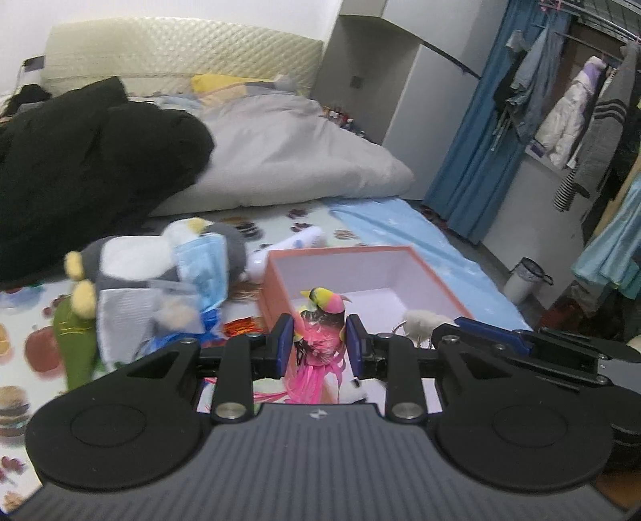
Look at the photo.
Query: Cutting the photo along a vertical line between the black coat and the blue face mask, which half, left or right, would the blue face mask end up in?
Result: right
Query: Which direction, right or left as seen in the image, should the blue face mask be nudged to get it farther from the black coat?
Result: right
